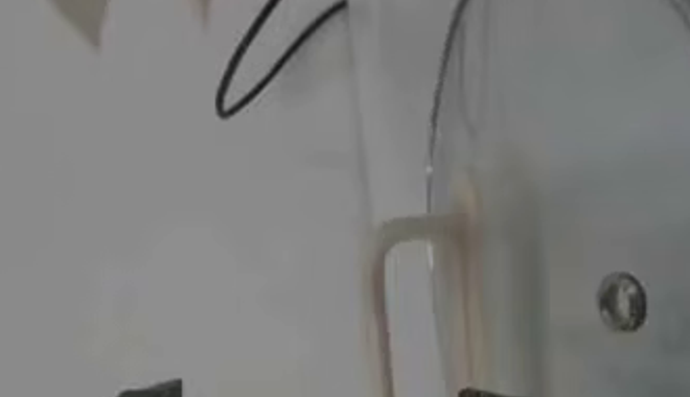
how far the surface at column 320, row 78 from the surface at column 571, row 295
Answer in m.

Roughly 0.429 meters

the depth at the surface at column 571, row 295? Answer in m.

Roughly 0.237 meters

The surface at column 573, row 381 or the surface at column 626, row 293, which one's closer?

The surface at column 626, row 293

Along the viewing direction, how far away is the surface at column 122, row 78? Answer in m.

Roughly 0.613 meters

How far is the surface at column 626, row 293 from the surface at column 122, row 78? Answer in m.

Roughly 0.525 meters

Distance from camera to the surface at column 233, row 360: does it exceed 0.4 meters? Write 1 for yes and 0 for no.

1

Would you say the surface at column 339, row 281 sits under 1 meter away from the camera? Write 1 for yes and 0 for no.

1

